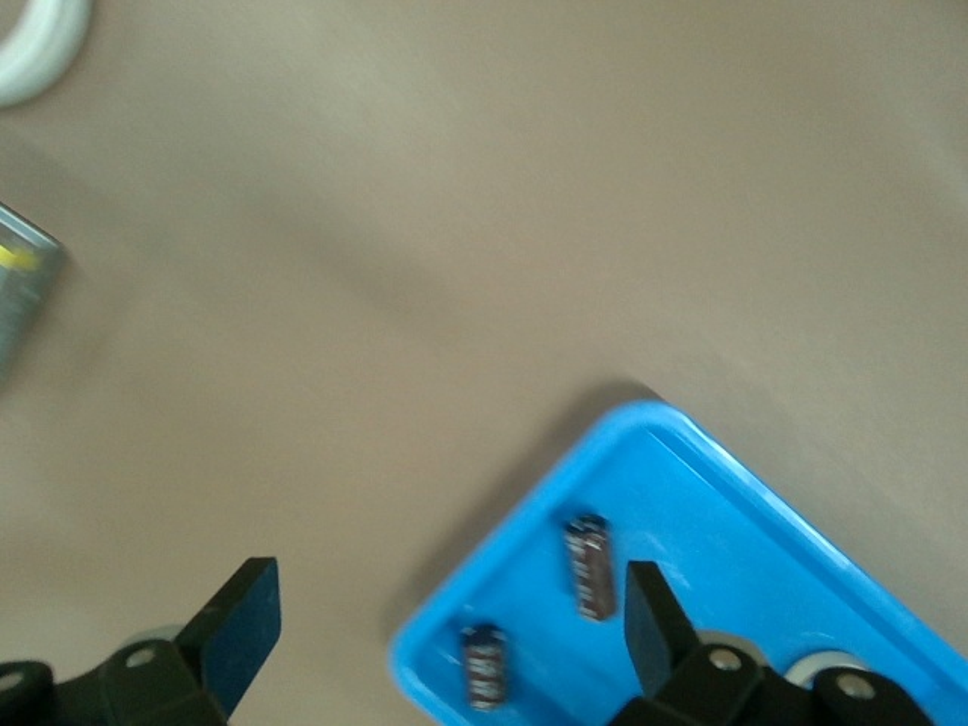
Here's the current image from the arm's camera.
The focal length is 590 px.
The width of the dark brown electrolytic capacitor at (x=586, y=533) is 2.6 cm.
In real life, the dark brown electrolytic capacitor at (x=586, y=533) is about 6.7 cm long.
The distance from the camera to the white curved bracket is 35.5 cm.
